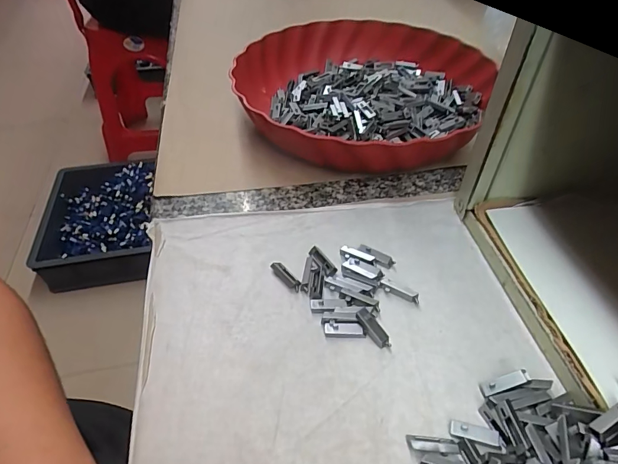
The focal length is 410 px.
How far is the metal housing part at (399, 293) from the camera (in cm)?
26.7
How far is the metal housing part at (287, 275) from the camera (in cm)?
27.5
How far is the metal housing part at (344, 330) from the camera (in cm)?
24.8
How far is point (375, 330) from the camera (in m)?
0.244
